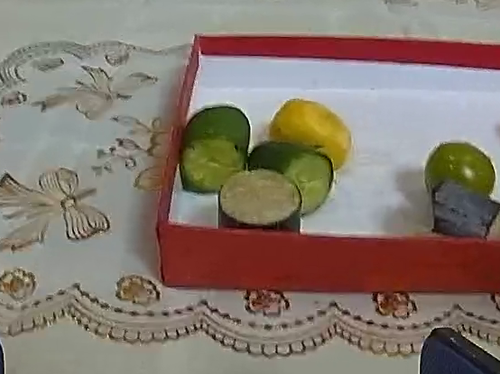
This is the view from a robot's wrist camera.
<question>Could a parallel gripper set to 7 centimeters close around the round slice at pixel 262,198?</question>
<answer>Yes</answer>
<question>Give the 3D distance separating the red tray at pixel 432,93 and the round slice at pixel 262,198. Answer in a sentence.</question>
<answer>Taking depth into account, the red tray at pixel 432,93 and the round slice at pixel 262,198 are 19.6 centimeters apart.</answer>
